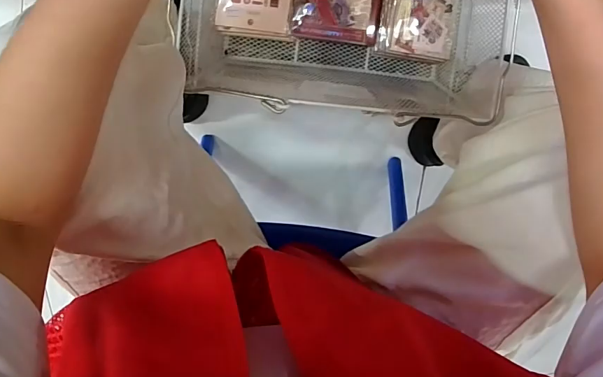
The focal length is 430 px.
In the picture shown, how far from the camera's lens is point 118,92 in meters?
0.283

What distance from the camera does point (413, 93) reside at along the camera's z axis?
0.576 meters

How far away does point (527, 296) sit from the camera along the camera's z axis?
30.7cm

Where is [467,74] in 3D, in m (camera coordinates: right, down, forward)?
(0.228, -0.152, 0.547)

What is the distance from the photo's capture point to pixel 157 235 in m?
0.315

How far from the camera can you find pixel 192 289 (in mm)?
220

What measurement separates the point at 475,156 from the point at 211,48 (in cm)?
36.0

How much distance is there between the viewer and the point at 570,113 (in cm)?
22.2

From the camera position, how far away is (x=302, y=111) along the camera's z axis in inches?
28.26

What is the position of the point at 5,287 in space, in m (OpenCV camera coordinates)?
(-0.137, 0.052, 0.162)

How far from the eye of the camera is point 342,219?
78.5 cm

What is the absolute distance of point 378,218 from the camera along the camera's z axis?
78.2 cm

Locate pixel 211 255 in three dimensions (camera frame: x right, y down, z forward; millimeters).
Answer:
(-52, 40, 245)
